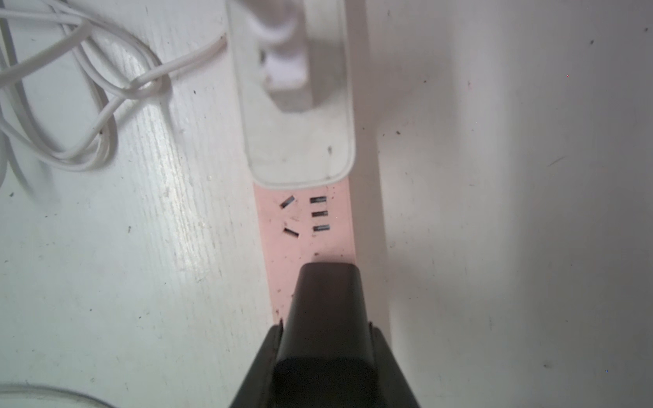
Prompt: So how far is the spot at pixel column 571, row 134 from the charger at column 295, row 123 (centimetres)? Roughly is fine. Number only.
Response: 17

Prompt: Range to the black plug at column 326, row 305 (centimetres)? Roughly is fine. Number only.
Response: 9

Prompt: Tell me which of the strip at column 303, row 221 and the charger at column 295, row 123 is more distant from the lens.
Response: strip

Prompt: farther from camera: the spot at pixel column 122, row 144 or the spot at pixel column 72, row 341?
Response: spot at pixel column 72, row 341

